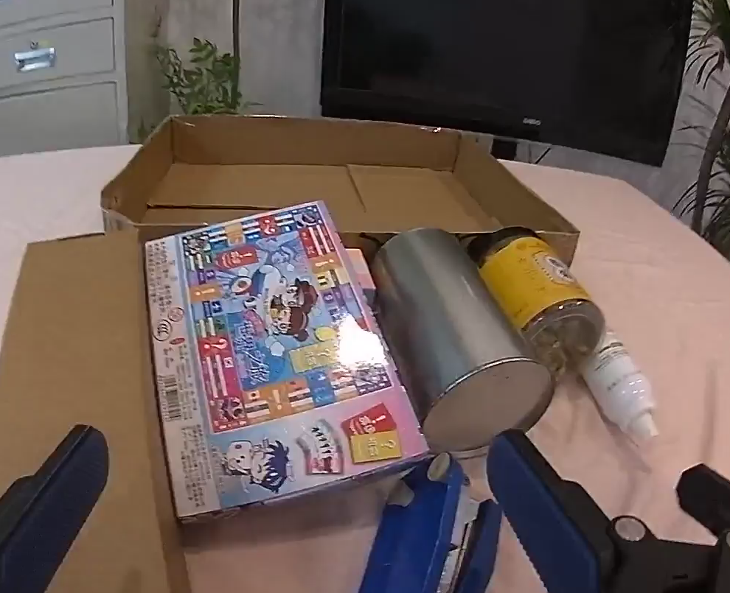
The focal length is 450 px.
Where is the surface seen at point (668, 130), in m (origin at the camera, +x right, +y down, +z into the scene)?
(0.968, -0.496, 1.114)

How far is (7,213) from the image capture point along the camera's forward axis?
0.468 meters

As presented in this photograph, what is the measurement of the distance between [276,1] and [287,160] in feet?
2.218

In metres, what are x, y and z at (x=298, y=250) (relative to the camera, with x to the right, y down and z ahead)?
(-0.039, -0.027, 0.262)

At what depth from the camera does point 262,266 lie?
0.253 m

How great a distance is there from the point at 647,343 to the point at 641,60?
3.499 feet

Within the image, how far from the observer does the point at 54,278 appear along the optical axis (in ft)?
0.696

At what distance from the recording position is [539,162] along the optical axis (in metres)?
1.298

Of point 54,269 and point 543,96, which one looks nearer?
point 54,269

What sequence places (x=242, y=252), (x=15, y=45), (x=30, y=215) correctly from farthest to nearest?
(x=15, y=45), (x=30, y=215), (x=242, y=252)

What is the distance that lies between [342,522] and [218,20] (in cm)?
116.4

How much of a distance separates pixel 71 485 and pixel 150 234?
0.234 m

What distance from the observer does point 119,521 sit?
13.8 cm

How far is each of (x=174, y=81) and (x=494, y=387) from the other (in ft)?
3.597

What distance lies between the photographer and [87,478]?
86 millimetres

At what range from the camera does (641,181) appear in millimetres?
1414

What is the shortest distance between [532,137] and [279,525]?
1130 millimetres

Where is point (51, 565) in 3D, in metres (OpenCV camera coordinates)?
(-0.060, 0.055, 0.063)

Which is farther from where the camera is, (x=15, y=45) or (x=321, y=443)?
(x=15, y=45)

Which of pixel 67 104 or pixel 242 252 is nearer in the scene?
pixel 242 252

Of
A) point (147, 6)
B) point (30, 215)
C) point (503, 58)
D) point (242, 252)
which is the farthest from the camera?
point (503, 58)

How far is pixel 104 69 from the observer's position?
698 mm

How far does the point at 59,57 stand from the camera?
65.5 cm
